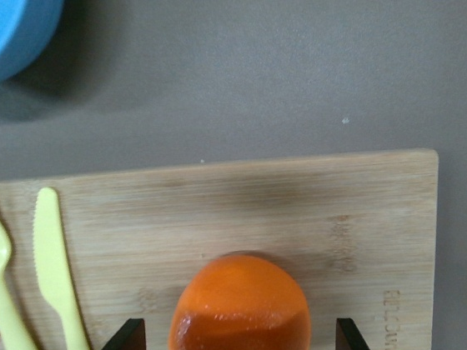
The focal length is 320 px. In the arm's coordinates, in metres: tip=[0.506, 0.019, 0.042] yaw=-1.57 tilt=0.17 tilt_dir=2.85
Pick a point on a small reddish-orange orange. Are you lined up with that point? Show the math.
Small reddish-orange orange: pixel (241, 325)
Going straight down, the gripper lands at: (241, 325)
Gap right in the image ~ 0.001 m
Gap up in the image ~ 0.008 m
Image right, in the arm's axes = (cos(yaw), sin(yaw)) = (cos(-1.57), sin(-1.57)) = (0.001, -1.000)
Image up, in the arm's axes = (-sin(yaw), cos(yaw)) = (1.000, 0.001)
Move = gap right * image right + gap up * image up = 0.001 * (0.001, -1.000) + 0.008 * (1.000, 0.001) = (0.008, -0.001) m
New position = tip + move = (0.506, 0.019) + (0.008, -0.001) = (0.514, 0.018) m
Distance to move = sqrt(0.008**2 + (-0.001)**2) = 0.008 m
Lined up (within 0.02 m)? 0.008 < 0.02, so yes
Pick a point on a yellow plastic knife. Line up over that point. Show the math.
Yellow plastic knife: pixel (57, 271)
Going straight down, the gripper lands at: (241, 325)
Gap right in the image ~ -0.117 m
Gap up in the image ~ 0.013 m
Image right, in the arm's axes = (cos(yaw), sin(yaw)) = (cos(-1.57), sin(-1.57)) = (0.001, -1.000)
Image up, in the arm's axes = (-sin(yaw), cos(yaw)) = (1.000, 0.001)
Move = gap right * image right + gap up * image up = -0.117 * (0.001, -1.000) + 0.013 * (1.000, 0.001) = (0.013, 0.117) m
New position = tip + move = (0.506, 0.019) + (0.013, 0.117) = (0.519, 0.136) m
Distance to move = sqrt(0.013**2 + 0.117**2) = 0.118 m
Lined up to begin with (within 0.02 m)? 0.118 >= 0.02, so no
